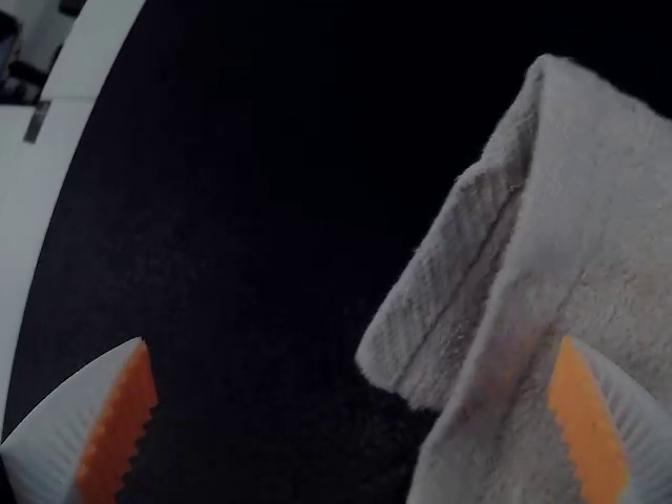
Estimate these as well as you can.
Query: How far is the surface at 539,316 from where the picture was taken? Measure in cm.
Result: Approximately 11.3 cm.
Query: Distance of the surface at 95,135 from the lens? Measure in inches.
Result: I'd say 15.1 in.
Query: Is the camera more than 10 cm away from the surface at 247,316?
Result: Yes.
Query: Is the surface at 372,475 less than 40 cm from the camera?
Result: Yes.
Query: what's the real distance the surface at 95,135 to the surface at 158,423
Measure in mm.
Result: I'd say 224 mm.
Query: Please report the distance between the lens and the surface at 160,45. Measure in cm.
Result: The surface at 160,45 sits about 35.9 cm away.
